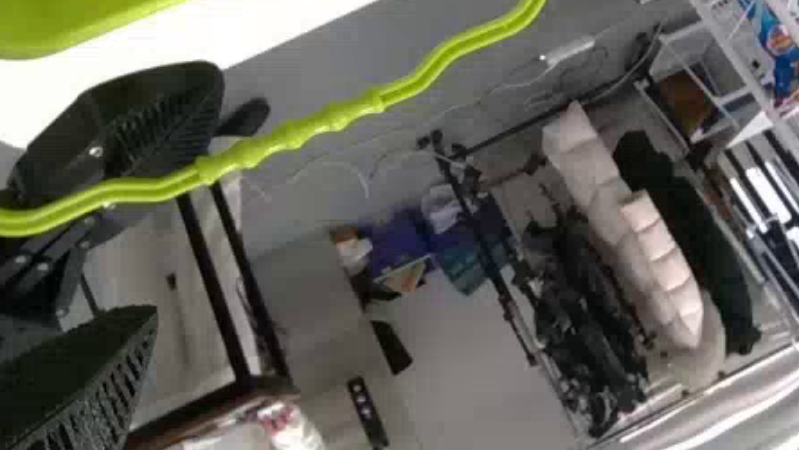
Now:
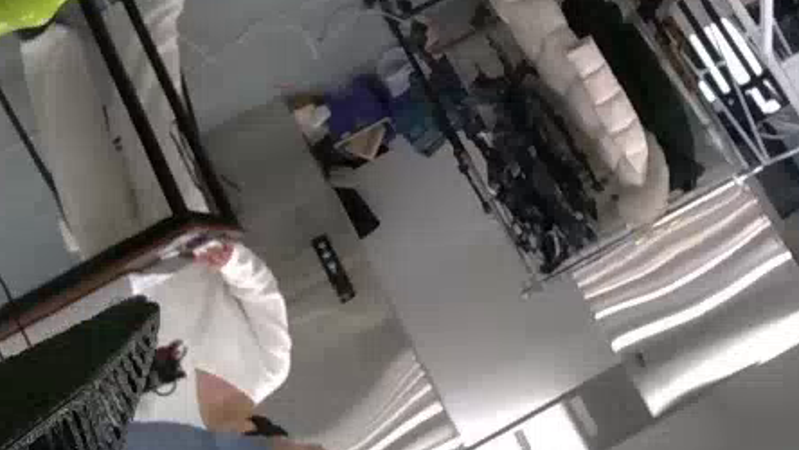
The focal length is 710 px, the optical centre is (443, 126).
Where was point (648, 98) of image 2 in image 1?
[704, 255]
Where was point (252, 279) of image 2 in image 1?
[301, 444]
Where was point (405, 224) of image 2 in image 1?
[440, 363]
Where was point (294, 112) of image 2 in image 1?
[336, 245]
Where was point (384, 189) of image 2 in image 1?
[419, 325]
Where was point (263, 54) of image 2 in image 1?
[315, 190]
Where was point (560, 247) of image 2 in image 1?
[610, 410]
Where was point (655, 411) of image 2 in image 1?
out of view
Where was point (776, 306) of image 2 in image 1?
out of view
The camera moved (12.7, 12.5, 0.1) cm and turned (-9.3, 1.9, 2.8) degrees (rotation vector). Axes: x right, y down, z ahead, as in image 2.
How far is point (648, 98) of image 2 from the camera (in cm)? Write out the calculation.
Match in image 1: (704, 255)
Lens distortion: small
Corrected for the turn = (704, 255) rotated by (9.3, -1.9, -2.8) degrees = (677, 126)
Shift in x = 677 - 648 = 29 px
Pixels from centre = 677 - 443 = 234 px
Depth = (focal length * move right - pixels from centre * move ahead) / shift = (710 * 12.7 - 234 * 0.1) / 29 = (9017 - 23.4) / 29 = 8993.6 / 29 = 310.1 cm
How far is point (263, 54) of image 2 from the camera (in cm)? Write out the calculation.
Match in image 1: (315, 190)
Lens distortion: small
Corrected for the turn = (315, 190) rotated by (9.3, -1.9, -2.8) degrees = (291, 81)
Shift in x = 291 - 263 = 28 px
Pixels from centre = 291 - 443 = -152 px
Depth = (focal length * move right - pixels from centre * move ahead) / shift = (710 * 12.7 - (-152) * 0.1) / 28 = (9017 - (-15.2)) / 28 = 9032.2 / 28 = 322.6 cm
